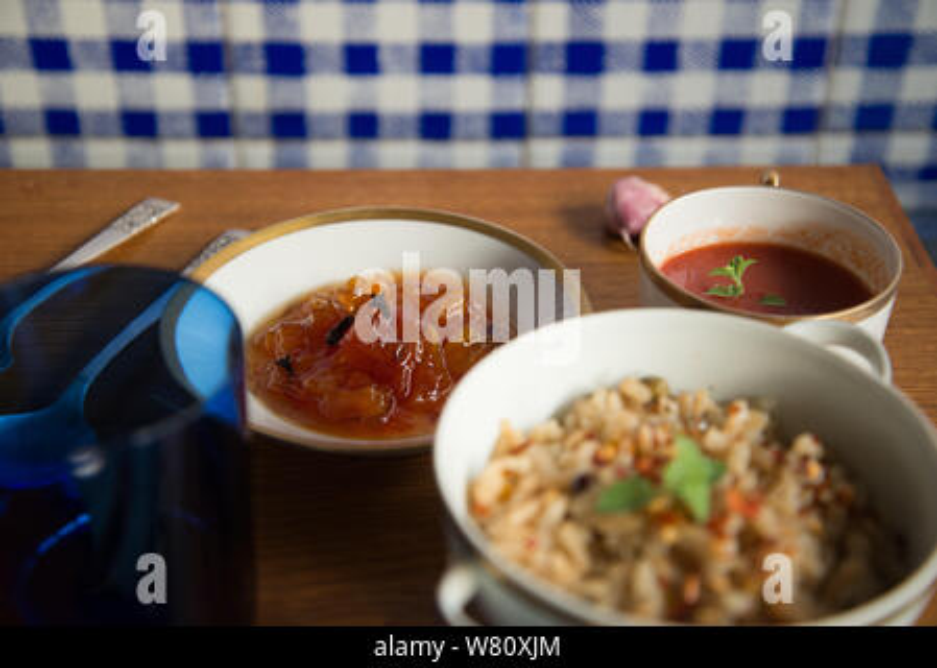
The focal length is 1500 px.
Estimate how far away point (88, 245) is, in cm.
59.5
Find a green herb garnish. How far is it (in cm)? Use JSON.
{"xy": [691, 476], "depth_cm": 40.9}
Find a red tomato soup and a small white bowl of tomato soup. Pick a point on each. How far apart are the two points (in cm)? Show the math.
Red tomato soup: pixel (766, 278), depth ≈ 54.5 cm
Small white bowl of tomato soup: pixel (771, 257), depth ≈ 55.3 cm
Difference across the image ≈ 0.9 cm
Depth difference = 55.3 - 54.5 = 0.8 cm
Straight-line distance = √(difference across the image² + depth difference²) = √(0.9² + 0.8²) = 1.2 cm
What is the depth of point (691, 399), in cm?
45.1
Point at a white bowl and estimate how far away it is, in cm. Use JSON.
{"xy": [343, 257], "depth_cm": 56.6}
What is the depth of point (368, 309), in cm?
51.7
